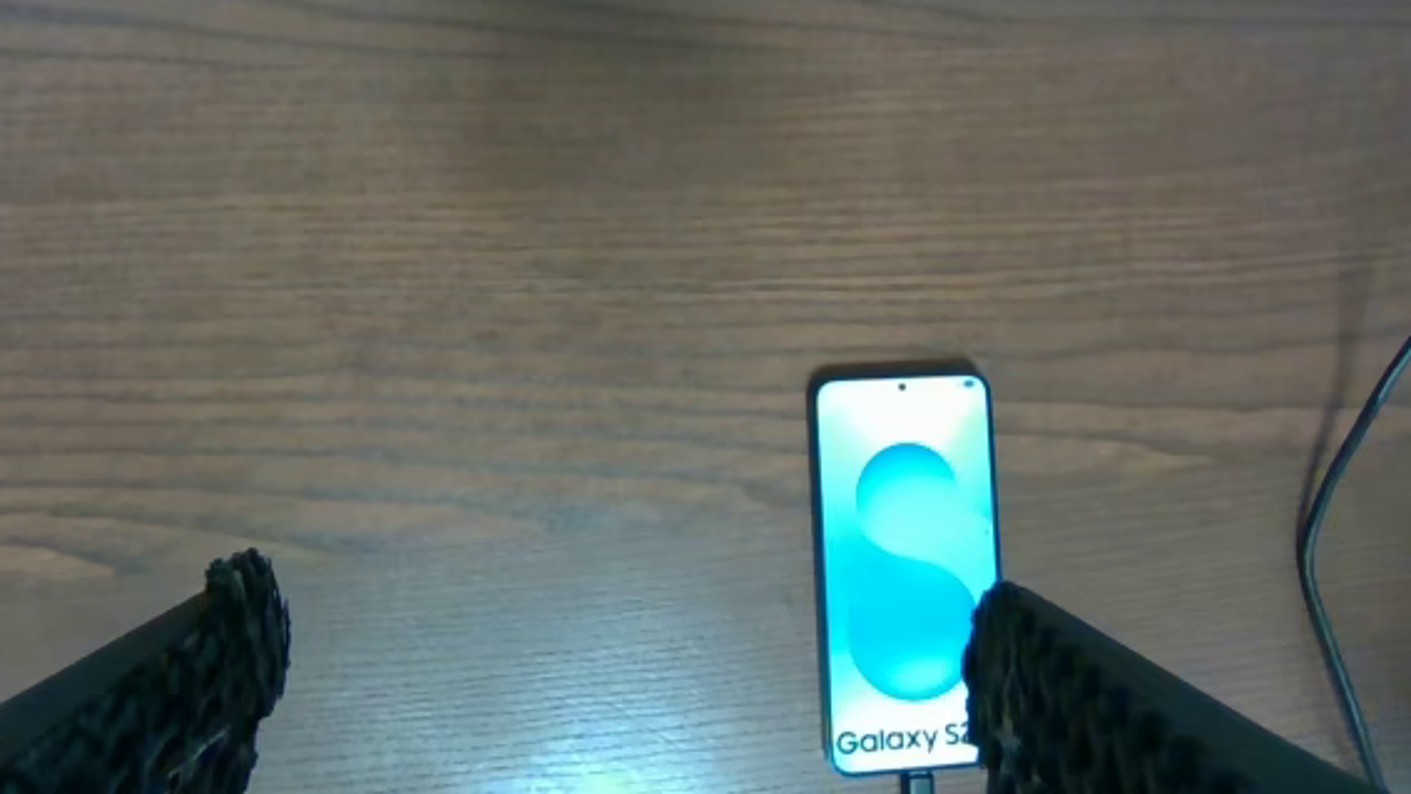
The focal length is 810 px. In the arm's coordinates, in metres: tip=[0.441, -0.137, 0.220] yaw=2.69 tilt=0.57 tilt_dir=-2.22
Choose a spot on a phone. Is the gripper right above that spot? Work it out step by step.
Phone: at (902, 416)
Spot straight below the gripper: (551, 488)
Gap right in the picture ≈ 0.139 m
Gap up in the picture ≈ 0.030 m
Picture right, in the arm's axes = (cos(yaw), sin(yaw)) = (cos(2.69), sin(2.69)) = (-0.900, 0.436)
Picture up, in the arm's axes = (-sin(yaw), cos(yaw)) = (-0.436, -0.900)
Move = gap right × picture right + gap up × picture up = 0.139 × (-0.900, 0.436) + 0.030 × (-0.436, -0.900) = (-0.138, 0.034) m
Target = tip + move = (0.441, -0.137) + (-0.138, 0.034) = (0.303, -0.103) m
Length of the move = √((-0.138)² + 0.034²) = 0.142 m
Lined up (within 0.02 m)? 0.142 ≥ 0.02, so no
